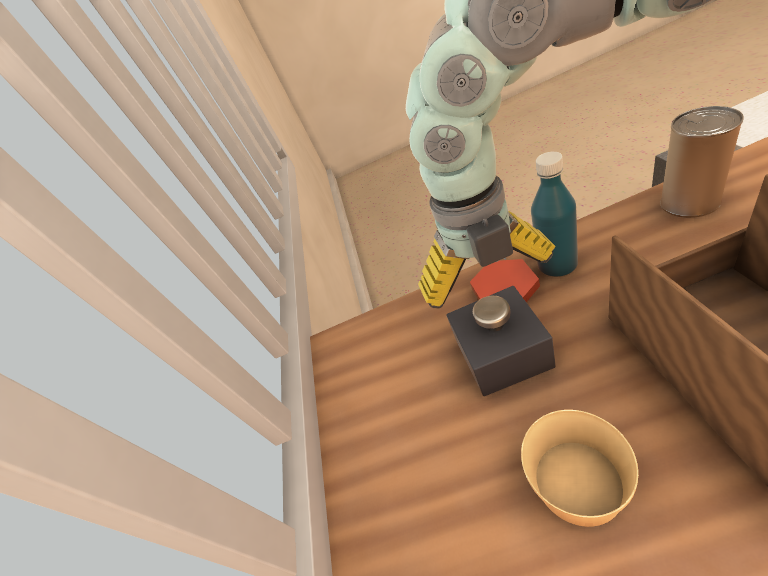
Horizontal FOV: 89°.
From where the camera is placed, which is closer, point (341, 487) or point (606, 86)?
point (341, 487)

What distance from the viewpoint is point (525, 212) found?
184.6 centimetres

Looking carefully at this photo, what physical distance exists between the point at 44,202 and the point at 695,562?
0.524 metres

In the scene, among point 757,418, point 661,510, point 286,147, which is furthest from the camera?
point 286,147

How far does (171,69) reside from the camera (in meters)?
0.596

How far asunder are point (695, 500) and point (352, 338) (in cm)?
42.2

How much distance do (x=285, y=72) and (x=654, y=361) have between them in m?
2.537

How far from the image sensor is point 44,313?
9.13 inches

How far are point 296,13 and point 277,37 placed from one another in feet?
0.543

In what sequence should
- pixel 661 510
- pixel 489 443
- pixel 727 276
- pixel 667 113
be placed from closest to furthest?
1. pixel 661 510
2. pixel 489 443
3. pixel 727 276
4. pixel 667 113

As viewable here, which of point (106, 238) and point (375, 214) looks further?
point (375, 214)

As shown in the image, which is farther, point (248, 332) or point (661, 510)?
point (248, 332)

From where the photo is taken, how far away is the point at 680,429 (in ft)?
1.196

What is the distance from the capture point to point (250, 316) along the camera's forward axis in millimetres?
453

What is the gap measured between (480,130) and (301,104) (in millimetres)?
2496

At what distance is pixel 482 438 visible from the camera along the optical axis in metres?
0.424

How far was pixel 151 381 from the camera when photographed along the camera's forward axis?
0.952ft

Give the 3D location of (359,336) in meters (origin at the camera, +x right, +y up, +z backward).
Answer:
(-0.037, -0.074, -0.593)

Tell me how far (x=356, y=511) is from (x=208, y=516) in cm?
20.5

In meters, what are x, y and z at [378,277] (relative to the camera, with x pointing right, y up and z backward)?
(-0.027, 0.051, -1.906)

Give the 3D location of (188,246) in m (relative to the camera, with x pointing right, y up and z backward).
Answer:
(-0.191, 0.041, -0.381)

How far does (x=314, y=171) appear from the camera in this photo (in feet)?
6.979

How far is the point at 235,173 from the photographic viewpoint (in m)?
0.604
